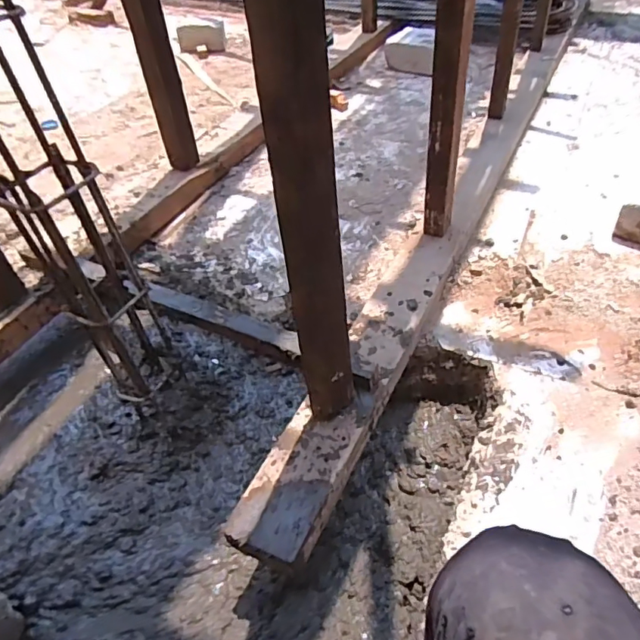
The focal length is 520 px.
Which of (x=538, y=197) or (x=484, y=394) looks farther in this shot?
(x=538, y=197)

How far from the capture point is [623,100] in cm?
169.4

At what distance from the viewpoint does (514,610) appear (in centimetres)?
24.8

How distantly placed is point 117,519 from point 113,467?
0.333ft

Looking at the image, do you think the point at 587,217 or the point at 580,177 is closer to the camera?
the point at 587,217

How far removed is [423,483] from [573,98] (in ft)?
4.89

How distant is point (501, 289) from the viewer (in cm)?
106.1

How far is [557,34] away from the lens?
1.93 meters

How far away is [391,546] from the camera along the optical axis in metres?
0.87

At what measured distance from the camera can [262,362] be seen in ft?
3.76

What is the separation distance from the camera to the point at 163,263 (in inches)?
48.81

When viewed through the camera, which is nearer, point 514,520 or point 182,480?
point 514,520

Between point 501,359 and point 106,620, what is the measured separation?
793mm

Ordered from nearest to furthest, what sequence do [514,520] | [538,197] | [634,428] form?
1. [514,520]
2. [634,428]
3. [538,197]

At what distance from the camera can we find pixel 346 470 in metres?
0.78

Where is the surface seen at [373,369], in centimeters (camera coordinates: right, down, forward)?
(9.2, 8.5, 86.3)

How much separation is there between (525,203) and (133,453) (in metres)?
1.08

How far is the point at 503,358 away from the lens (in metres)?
0.95

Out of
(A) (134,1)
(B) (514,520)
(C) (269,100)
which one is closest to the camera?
(C) (269,100)

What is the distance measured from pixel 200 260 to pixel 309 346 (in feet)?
2.06

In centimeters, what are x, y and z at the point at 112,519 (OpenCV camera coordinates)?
(-35.5, 34.6, 91.2)

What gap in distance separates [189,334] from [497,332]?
0.65 meters

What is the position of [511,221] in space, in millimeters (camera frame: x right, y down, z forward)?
(475, -242, 1257)
